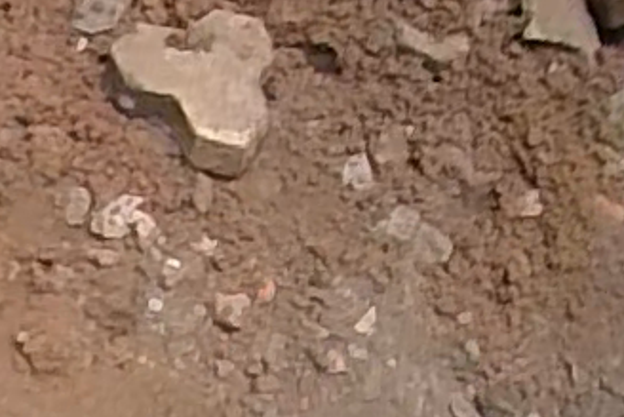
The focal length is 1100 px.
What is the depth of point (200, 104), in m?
1.07
